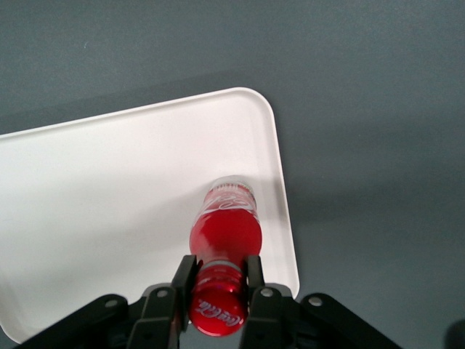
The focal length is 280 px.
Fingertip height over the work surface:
16 cm
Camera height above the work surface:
29 cm
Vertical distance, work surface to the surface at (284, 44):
0 cm
